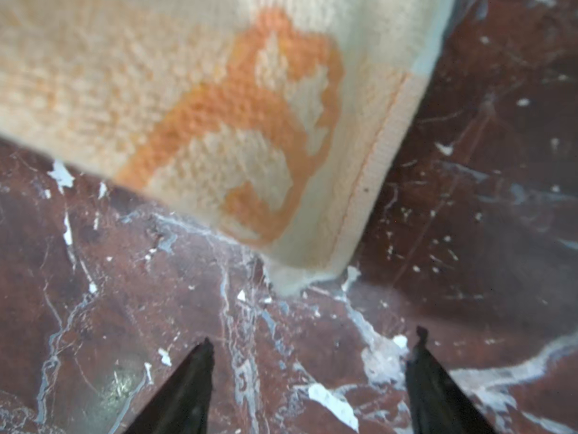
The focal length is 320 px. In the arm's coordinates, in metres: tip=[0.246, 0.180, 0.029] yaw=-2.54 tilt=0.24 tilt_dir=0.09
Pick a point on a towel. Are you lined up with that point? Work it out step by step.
Towel: at (198, 40)
Where the gripper would land: (314, 305)
Error right in the image ≈ -0.011 m
Error up in the image ≈ 0.081 m
Image right, in the arm's axes = (cos(yaw), sin(yaw)) = (cos(-2.54), sin(-2.54)) = (-0.824, -0.566)
Image up, in the arm's axes = (-sin(yaw), cos(yaw)) = (0.566, -0.824)
Move = error right · image right + error up · image up = -0.011 · (-0.824, -0.566) + 0.081 · (0.566, -0.824) = (0.055, -0.061) m
Target = tip + move = (0.246, 0.180) + (0.055, -0.061) = (0.301, 0.119) m
Distance to move = √(0.055² + (-0.061)²) = 0.082 m
Lined up (within 0.02 m)? 0.082 ≥ 0.02, so no
